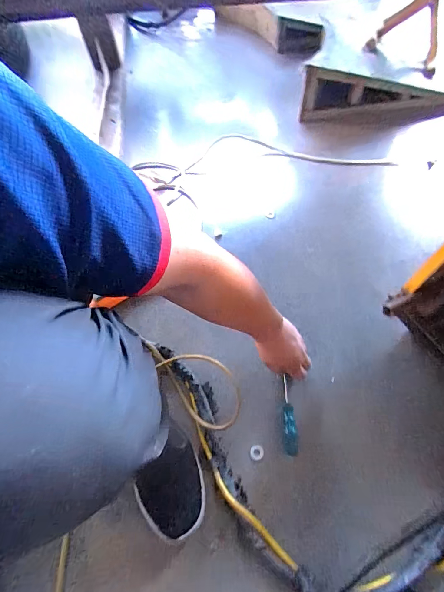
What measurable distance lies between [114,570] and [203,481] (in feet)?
0.598

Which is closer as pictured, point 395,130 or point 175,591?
point 175,591

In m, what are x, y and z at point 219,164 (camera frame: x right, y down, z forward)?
(-0.005, -0.397, 0.952)

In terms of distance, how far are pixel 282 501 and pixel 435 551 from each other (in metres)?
0.236

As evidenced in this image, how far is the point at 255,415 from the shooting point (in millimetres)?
570

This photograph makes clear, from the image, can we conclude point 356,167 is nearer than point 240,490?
No

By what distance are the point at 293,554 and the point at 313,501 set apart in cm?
7.9

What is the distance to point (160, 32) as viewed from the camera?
1429mm

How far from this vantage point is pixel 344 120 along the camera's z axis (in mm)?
1035

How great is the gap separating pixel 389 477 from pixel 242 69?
1.343m

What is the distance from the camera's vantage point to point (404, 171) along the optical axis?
89.3 cm

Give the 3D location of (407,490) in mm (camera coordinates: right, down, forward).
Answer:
(285, 298, 438)

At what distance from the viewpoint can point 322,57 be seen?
3.156 ft

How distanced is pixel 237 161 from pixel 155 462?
2.730ft

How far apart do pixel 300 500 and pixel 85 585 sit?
13.95 inches

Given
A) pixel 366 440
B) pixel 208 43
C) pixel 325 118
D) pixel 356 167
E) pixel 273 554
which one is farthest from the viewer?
pixel 208 43

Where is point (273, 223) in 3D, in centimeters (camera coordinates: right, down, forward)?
(14.0, -19.4, 83.0)

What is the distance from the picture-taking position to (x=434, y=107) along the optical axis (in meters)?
1.012

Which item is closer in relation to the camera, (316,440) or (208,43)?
(316,440)

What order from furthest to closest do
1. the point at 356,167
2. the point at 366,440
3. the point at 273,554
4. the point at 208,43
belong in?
the point at 208,43
the point at 356,167
the point at 366,440
the point at 273,554

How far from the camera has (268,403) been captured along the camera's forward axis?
0.576 meters

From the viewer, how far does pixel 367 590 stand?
413mm

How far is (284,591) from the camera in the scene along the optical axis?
1.361ft
